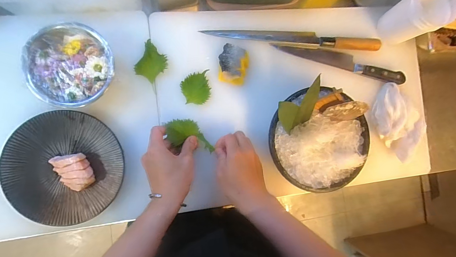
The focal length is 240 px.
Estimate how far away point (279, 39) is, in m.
0.48
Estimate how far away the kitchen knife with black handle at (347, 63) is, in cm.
52.0
